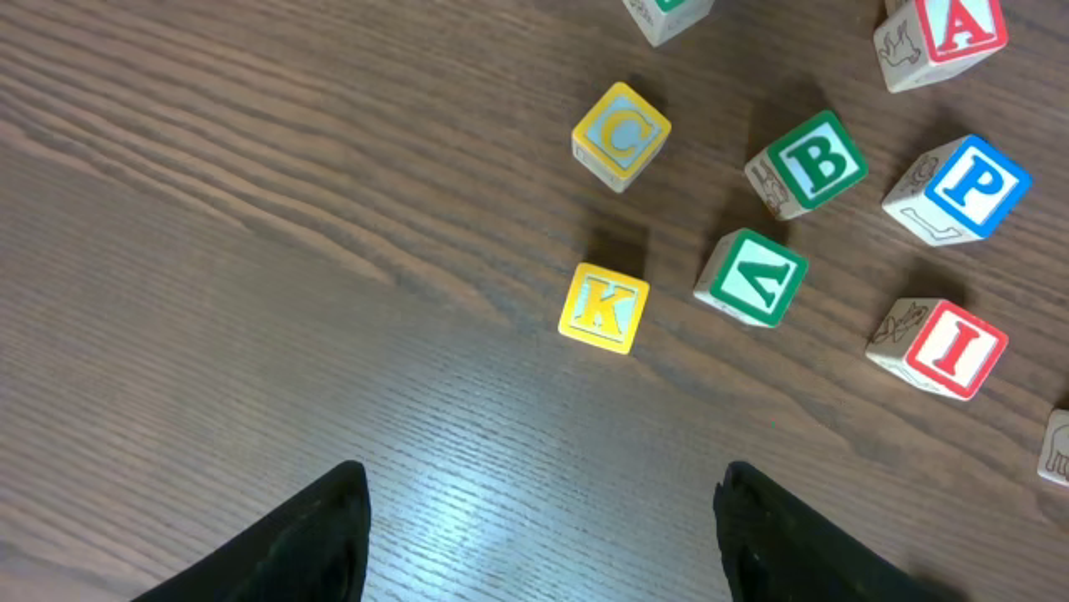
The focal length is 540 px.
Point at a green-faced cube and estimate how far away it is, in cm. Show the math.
Pixel: (810, 166)
Opposite edges: (785, 135), (827, 201)
Apparent size = sqrt((827 - 785)**2 + (201 - 135)**2) = 78 px
Physical size ~ 3.1 cm
Depth = focal length * physical size / apparent size = 540 * 3.1 / 78 = 21.5 cm
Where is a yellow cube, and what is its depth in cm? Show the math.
Pixel: (607, 293)
Opposite edges: (568, 296), (638, 319)
Apparent size = sqrt((638 - 568)**2 + (319 - 296)**2) = 74 px
Physical size ~ 2.9 cm
Depth = focal length * physical size / apparent size = 540 * 2.9 / 74 = 21.2 cm
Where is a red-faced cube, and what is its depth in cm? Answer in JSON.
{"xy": [937, 345], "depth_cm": 20.7}
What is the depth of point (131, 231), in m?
0.264
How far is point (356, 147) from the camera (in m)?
0.256
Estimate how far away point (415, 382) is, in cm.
25.4
